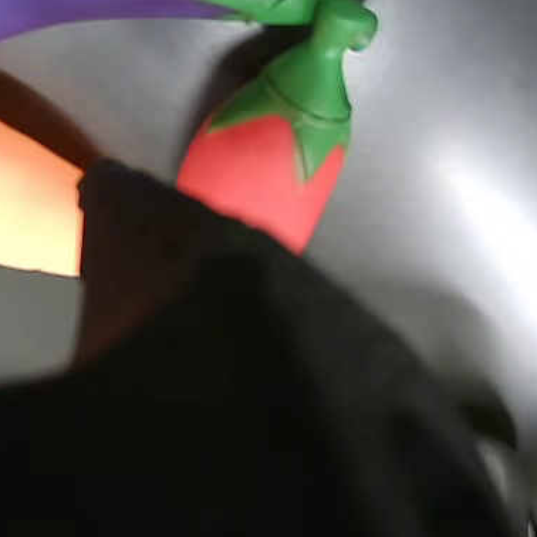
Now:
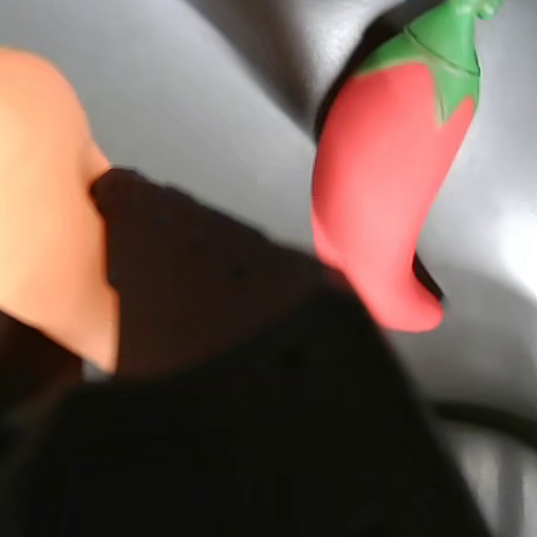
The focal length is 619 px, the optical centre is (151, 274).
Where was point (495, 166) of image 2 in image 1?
[402, 177]
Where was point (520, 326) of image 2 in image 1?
[451, 322]
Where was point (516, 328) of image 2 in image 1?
[447, 325]
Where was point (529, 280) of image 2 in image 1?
[454, 279]
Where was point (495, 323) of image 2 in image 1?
[423, 324]
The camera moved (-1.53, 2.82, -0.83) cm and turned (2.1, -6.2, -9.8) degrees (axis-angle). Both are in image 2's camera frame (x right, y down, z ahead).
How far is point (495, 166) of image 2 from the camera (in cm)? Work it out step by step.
Match in image 1: (402, 177)
Lens distortion: too large to triangulate
Depth by eye ≈ 18.0 cm
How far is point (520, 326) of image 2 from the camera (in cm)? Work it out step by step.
Match in image 1: (451, 322)
Lens distortion: too large to triangulate
Depth by eye ≈ 21.8 cm
